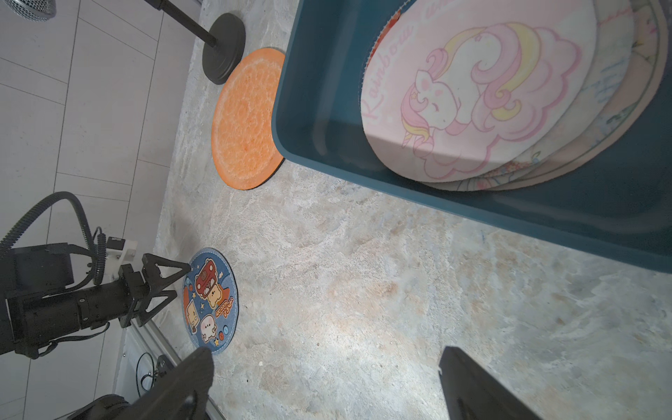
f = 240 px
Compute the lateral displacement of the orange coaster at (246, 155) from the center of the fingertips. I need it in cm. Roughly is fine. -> Left: 14 cm.
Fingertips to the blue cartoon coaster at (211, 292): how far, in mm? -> About 419 mm.
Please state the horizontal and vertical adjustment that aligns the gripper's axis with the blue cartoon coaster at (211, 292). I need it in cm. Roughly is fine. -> Left: 22 cm, down: 22 cm.
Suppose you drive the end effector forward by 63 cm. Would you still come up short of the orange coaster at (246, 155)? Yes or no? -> No.
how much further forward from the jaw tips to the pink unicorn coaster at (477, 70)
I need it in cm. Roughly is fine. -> About 18 cm.
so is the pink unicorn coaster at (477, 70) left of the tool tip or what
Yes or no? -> No.
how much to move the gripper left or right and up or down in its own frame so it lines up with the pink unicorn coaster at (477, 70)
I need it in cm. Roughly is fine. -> Right: 13 cm, up: 11 cm.
